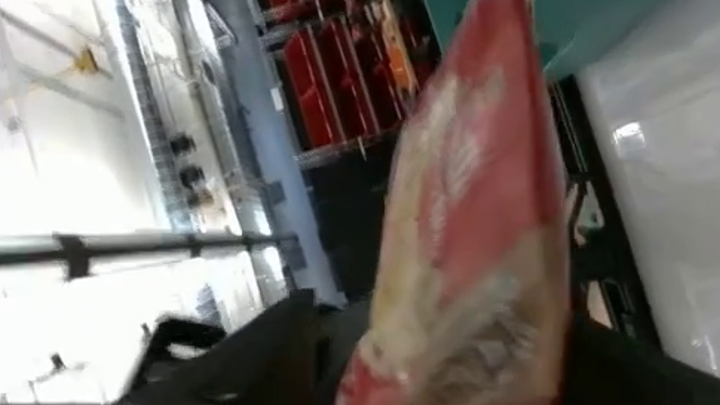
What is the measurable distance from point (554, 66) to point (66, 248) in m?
2.057

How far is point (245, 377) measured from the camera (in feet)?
0.210

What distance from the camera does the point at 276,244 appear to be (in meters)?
4.689

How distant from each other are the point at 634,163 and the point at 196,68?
182.74 inches

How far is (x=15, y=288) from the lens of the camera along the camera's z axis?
1.684 metres

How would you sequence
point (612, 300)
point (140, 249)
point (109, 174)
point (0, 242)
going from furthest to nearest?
point (109, 174) > point (140, 249) > point (0, 242) > point (612, 300)

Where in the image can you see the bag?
(471, 251)

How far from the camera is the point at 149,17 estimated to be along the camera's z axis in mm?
4442

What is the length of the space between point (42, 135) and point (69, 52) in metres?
1.024

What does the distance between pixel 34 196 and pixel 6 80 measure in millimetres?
799

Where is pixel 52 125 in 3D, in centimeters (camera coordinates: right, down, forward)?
(-208.6, -52.2, 328.1)

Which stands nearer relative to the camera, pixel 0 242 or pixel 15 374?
pixel 0 242

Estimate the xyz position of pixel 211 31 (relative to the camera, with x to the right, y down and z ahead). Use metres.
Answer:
(-1.426, -1.637, 4.696)

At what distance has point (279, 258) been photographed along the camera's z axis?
468.8 centimetres

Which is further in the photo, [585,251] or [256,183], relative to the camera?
[256,183]

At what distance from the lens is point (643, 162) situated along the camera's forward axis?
16.79 inches

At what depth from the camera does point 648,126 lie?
1.324 feet

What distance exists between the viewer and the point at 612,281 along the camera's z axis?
51.0cm
